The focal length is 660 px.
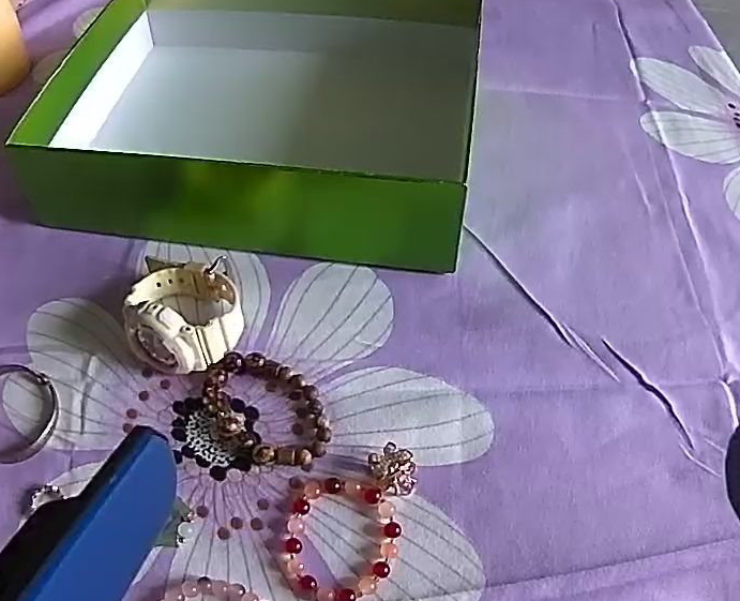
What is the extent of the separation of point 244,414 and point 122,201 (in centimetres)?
14.4

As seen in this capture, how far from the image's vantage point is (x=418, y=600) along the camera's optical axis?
274 millimetres

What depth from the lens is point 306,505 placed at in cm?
29.9

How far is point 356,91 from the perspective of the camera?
1.530ft

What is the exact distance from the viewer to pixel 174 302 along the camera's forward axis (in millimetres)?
368

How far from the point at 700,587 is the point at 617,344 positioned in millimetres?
141

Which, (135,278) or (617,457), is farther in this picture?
(135,278)

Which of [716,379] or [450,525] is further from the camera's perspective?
[716,379]

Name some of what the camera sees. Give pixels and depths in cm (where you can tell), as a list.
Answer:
- red bead bracelet (337, 543)
- silver bangle (12, 409)
- brown bead bracelet (262, 409)
- cream watch (177, 324): 31.6 cm
- empty green box (241, 191): 34.3 cm

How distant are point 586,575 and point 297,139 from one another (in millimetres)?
323

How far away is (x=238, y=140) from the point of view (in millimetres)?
438

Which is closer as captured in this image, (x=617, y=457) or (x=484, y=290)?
(x=617, y=457)

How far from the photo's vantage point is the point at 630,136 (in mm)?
442

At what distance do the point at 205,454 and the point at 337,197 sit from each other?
0.15m

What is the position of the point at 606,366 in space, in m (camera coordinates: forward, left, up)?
(0.339, -0.126, -0.037)

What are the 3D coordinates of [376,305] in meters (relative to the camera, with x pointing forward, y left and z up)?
(0.366, -0.003, -0.003)

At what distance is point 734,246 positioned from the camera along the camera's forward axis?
384 mm

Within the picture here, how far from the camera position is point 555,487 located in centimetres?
30.2
